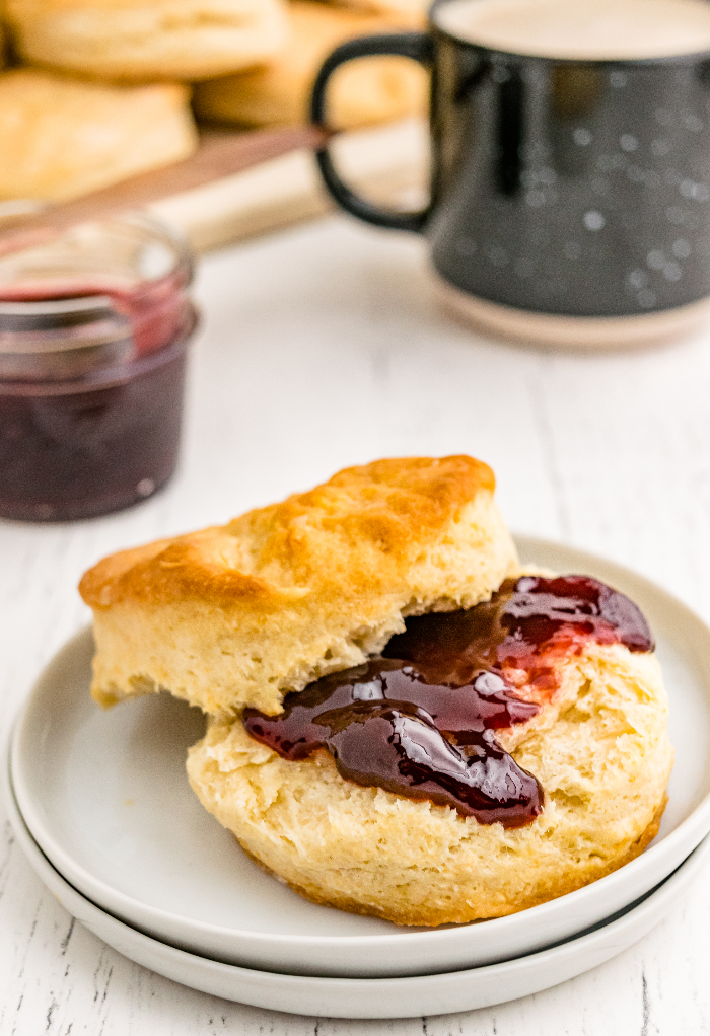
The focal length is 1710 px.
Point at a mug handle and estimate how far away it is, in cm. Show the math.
Position in the image: (317, 115)
Edges: (363, 219), (371, 37)
Apparent span = sqrt((371 - 363)^2 + (219 - 37)^2) = 182 px
True span: about 5.0 cm
Distance = focal length * true span / apparent span = 1710 * 5.0 / 182 = 47.0 cm
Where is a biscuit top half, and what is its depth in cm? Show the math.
Position in the image: (297, 583)
Edges: (95, 658), (497, 512)
Apparent span = sqrt((497 - 95)^2 + (658 - 512)^2) = 428 px
True span: about 6.7 cm
Distance = focal length * true span / apparent span = 1710 * 6.7 / 428 = 26.8 cm
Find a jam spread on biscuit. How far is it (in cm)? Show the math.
Position in the image: (454, 697)
Edges: (283, 756), (637, 610)
Apparent span = sqrt((637 - 283)^2 + (756 - 610)^2) = 383 px
True span: about 5.8 cm
Distance = focal length * true span / apparent span = 1710 * 5.8 / 383 = 25.9 cm
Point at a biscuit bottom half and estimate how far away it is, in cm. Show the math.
Position in the image: (440, 842)
Edges: (241, 842), (668, 771)
Apparent span = sqrt((668 - 241)^2 + (842 - 771)^2) = 433 px
True span: about 6.4 cm
Distance = focal length * true span / apparent span = 1710 * 6.4 / 433 = 25.3 cm
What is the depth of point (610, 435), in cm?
43.1
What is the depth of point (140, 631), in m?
0.271
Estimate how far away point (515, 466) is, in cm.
41.5
